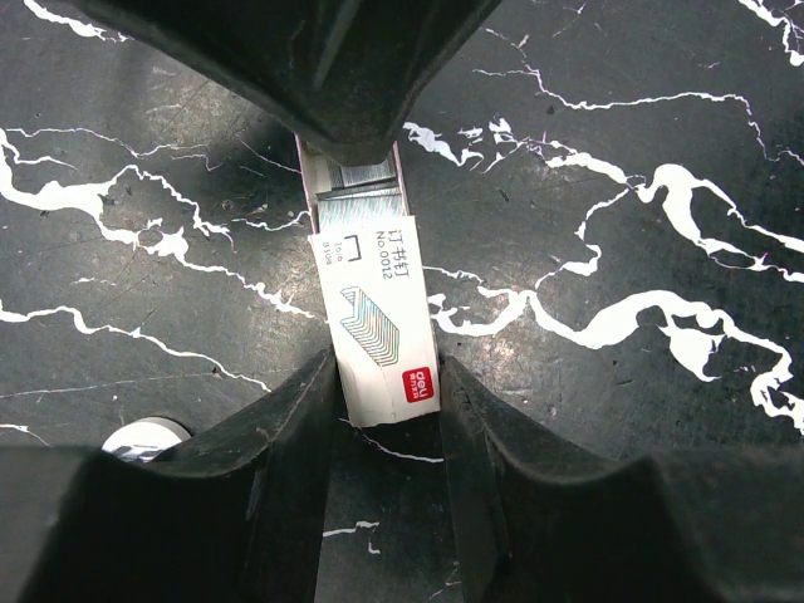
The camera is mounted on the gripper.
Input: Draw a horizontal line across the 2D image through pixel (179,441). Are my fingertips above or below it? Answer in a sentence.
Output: The fingertips appear above pixel (179,441) in the 2D image.
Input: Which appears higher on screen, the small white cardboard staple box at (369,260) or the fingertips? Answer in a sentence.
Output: In the shot, the small white cardboard staple box at (369,260) appears higher than the fingertips.
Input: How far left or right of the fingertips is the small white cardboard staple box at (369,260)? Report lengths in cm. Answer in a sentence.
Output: For the fingers to line up with the small white cardboard staple box, the hand should shift 0.4 centimeters left.
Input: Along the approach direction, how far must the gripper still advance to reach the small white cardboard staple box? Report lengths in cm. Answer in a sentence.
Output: The forward offset of the small white cardboard staple box from the gripper's fingertips along the gripper's pointing direction is 1.2 centimeters.
